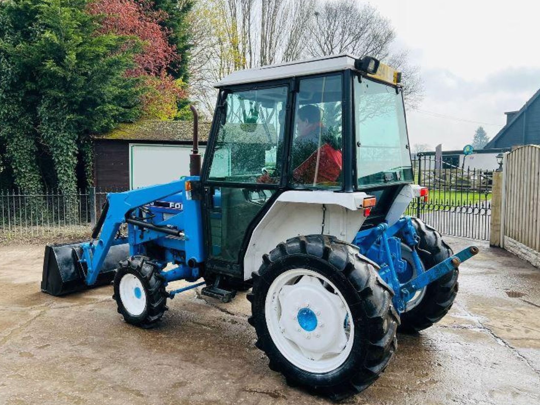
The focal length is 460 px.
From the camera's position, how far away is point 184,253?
16.1 feet

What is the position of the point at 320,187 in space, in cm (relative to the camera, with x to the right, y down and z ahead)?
(38, -11, 340)

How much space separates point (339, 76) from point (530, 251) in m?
5.86

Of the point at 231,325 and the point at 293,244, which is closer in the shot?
the point at 293,244

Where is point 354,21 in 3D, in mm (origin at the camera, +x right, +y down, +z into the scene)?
(4935, -10545, 26690)

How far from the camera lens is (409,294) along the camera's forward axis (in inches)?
144

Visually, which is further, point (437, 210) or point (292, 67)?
point (437, 210)

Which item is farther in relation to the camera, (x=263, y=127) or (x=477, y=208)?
(x=477, y=208)

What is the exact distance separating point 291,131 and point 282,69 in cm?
51

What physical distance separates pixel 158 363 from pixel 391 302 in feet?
6.54

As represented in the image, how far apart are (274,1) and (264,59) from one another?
111 inches

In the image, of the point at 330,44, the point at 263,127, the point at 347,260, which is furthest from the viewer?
the point at 330,44

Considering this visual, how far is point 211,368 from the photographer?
3735 mm

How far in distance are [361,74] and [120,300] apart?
10.6 feet

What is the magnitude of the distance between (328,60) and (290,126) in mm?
563

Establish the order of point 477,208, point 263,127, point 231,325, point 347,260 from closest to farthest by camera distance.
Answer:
1. point 347,260
2. point 263,127
3. point 231,325
4. point 477,208

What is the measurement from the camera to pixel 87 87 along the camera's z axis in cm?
1141

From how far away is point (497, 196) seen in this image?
891cm

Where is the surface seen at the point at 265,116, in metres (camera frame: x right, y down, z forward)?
(-0.04, -0.71, 3.80)

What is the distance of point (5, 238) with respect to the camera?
977 centimetres

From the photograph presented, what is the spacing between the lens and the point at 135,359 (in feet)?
12.7

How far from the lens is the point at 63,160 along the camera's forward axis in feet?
37.9

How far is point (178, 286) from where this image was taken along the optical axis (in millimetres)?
6248
